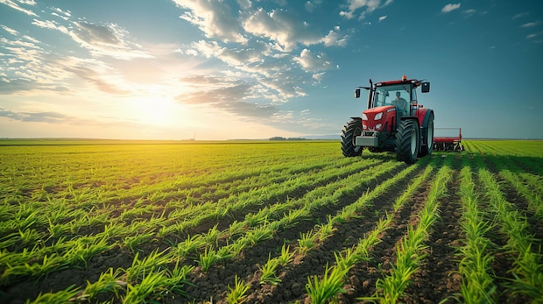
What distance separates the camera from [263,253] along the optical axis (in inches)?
122

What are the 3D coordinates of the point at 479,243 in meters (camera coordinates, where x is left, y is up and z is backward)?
(-2.60, -1.15, -3.07)

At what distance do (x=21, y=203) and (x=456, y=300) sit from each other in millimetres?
6993

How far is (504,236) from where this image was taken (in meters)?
3.37

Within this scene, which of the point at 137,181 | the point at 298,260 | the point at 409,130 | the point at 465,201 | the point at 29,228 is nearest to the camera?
the point at 298,260

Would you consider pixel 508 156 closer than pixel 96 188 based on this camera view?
No

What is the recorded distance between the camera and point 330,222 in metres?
3.90

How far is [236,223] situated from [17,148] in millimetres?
32465

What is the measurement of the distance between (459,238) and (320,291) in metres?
2.59

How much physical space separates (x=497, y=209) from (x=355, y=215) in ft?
8.29

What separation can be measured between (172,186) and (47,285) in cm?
414

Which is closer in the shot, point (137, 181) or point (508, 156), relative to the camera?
point (137, 181)

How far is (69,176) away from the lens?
7.84 meters

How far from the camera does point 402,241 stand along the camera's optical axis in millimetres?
3352

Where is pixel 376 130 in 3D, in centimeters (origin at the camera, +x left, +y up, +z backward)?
(-442, 88, -1039)

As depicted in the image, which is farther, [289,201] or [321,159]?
[321,159]

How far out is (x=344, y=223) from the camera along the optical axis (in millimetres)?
3991

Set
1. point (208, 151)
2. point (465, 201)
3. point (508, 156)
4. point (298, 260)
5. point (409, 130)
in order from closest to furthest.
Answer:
point (298, 260) < point (465, 201) < point (409, 130) < point (508, 156) < point (208, 151)

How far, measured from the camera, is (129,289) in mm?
2306

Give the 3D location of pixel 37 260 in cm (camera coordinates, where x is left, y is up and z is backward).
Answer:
(255, -119, -269)

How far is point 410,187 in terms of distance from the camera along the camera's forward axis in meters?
6.27

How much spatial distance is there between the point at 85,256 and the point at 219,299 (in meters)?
1.69

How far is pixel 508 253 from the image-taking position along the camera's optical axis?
9.71 ft
